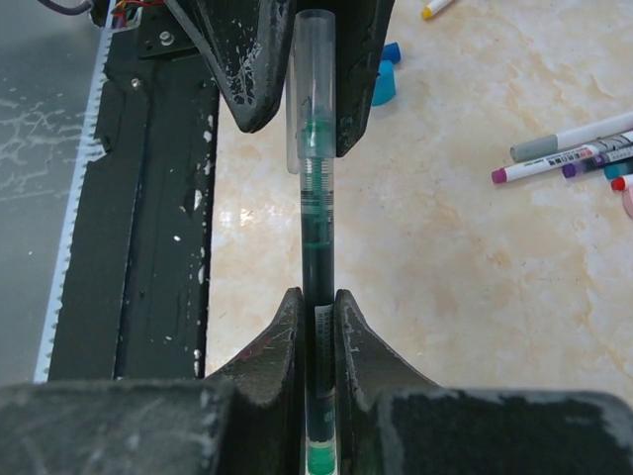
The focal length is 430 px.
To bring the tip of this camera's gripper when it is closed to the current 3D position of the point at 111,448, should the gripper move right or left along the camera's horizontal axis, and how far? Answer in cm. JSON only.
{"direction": "left", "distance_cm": 1.8}

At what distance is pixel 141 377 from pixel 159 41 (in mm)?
313

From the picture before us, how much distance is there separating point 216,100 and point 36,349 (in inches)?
9.78

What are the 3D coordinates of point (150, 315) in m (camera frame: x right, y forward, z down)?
(-0.123, 0.322, 0.058)

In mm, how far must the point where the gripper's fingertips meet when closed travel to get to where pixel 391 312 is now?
148

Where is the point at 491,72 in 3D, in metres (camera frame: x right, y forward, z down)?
(0.141, 0.338, -0.133)

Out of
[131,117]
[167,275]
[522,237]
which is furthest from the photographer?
[131,117]

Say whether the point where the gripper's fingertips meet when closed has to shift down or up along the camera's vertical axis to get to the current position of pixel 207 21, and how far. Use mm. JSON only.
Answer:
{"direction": "up", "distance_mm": 79}

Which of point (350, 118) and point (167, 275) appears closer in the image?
point (350, 118)

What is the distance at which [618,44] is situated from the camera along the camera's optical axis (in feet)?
1.059

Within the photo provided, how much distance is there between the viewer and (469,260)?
0.941 ft

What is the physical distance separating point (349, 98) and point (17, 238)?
0.364 meters

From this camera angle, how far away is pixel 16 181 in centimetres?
39.6

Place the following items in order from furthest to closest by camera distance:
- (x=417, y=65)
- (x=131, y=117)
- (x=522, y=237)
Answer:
(x=131, y=117), (x=417, y=65), (x=522, y=237)

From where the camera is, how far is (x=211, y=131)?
0.377 metres

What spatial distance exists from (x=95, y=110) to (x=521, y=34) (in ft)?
1.265

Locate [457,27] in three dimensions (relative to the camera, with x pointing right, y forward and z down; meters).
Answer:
(0.122, 0.362, -0.181)

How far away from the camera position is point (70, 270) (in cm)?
34.7

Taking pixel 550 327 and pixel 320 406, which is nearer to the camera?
pixel 320 406

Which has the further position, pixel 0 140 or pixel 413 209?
pixel 0 140

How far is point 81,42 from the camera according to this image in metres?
0.452

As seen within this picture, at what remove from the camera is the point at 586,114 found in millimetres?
307

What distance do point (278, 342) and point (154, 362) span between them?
0.805ft

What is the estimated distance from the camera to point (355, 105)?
123 mm

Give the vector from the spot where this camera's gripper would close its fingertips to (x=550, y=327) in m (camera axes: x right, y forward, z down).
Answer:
(0.144, 0.111, 0.035)

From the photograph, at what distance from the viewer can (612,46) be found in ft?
1.060
